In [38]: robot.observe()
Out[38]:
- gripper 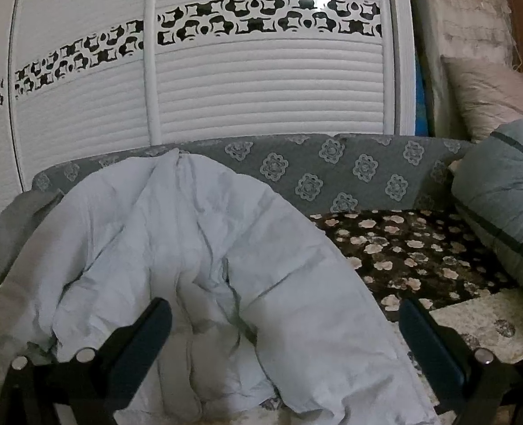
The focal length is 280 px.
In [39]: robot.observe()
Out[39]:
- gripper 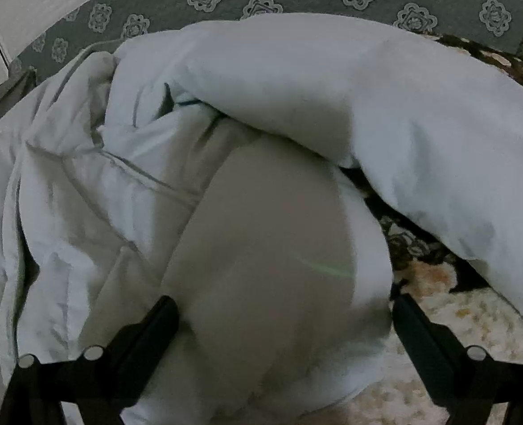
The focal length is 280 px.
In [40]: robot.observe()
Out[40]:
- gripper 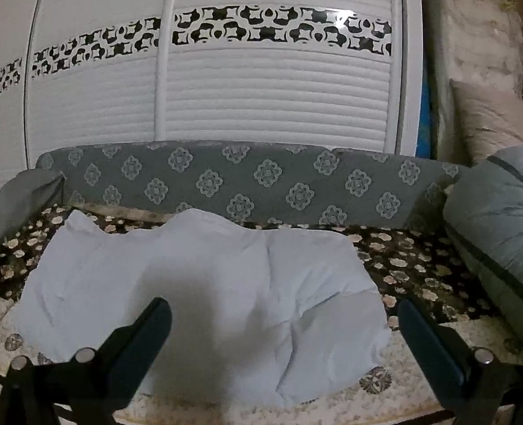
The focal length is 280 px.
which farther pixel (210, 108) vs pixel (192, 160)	pixel (210, 108)
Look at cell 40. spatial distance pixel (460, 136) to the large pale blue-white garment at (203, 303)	137.6 cm
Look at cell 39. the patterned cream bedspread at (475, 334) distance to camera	10.9 cm
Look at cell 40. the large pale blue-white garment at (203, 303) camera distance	31.1 cm
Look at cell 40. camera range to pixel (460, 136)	106.4 cm
